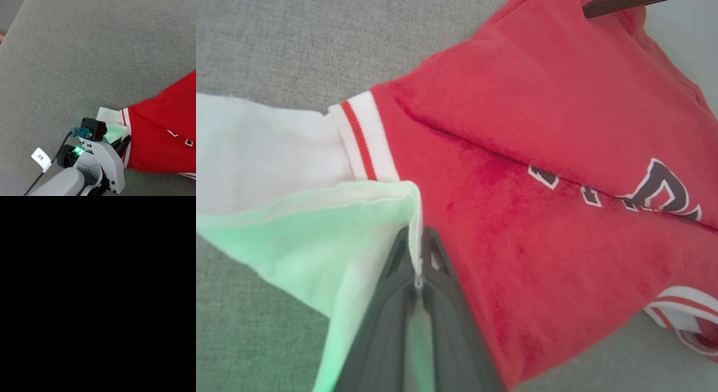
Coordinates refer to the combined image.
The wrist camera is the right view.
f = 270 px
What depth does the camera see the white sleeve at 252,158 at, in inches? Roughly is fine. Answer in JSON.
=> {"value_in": 3}
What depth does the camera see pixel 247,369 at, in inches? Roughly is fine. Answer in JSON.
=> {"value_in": 3}
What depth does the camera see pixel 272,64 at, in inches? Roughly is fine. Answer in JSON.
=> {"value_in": 4}
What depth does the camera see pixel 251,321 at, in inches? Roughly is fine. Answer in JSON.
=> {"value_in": 3}
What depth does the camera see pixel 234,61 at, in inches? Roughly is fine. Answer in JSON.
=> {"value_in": 4}
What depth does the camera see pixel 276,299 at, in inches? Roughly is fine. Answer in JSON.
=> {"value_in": 4}
